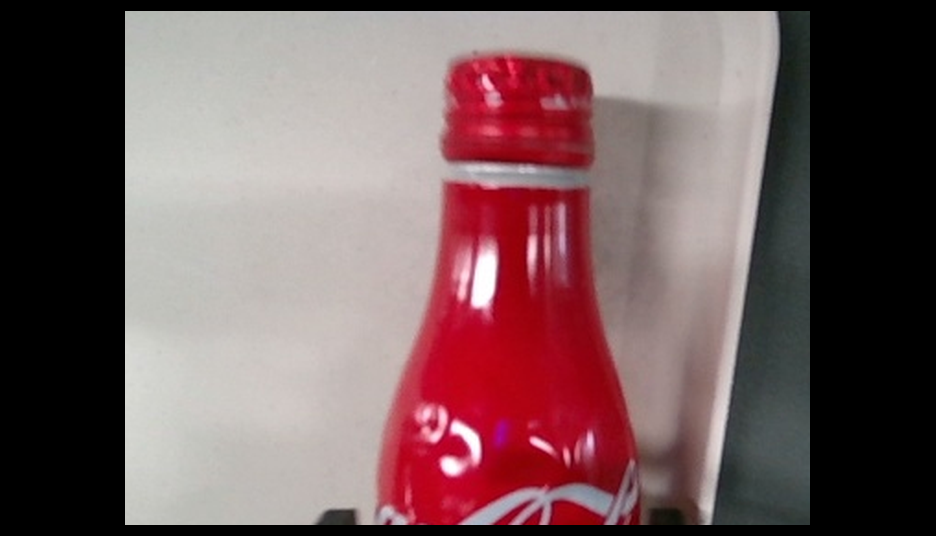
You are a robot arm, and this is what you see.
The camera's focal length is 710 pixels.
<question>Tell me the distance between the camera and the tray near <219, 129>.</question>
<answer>Approximately 18.4 cm.</answer>
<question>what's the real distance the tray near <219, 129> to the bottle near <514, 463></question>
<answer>Approximately 11.6 cm.</answer>
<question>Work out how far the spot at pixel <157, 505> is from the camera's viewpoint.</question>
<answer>Approximately 19.8 cm.</answer>
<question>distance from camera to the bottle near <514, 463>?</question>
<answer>Approximately 12.2 cm.</answer>
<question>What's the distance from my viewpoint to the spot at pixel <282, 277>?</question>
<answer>Approximately 18.4 cm.</answer>
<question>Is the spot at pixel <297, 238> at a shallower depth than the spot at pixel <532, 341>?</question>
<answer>No.</answer>
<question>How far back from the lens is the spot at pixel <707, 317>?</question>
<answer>Approximately 16.2 cm.</answer>
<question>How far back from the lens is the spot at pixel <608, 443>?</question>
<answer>Approximately 12.7 cm.</answer>
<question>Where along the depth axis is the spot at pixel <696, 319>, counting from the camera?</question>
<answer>Approximately 16.2 cm.</answer>
